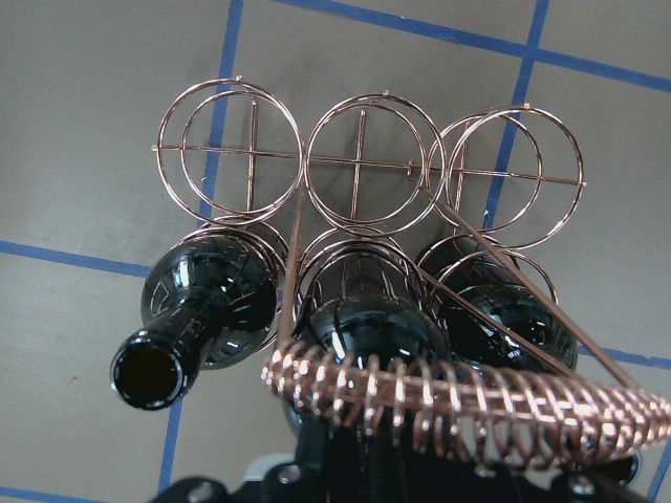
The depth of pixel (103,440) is 445 mm.
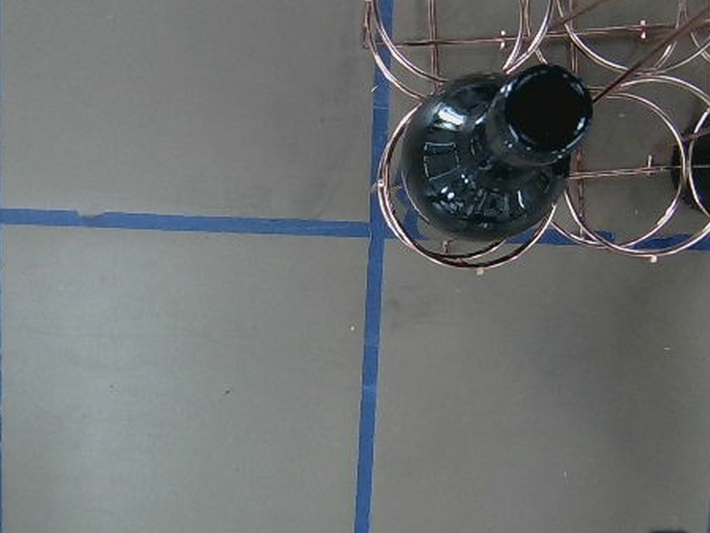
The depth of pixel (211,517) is 484 mm.
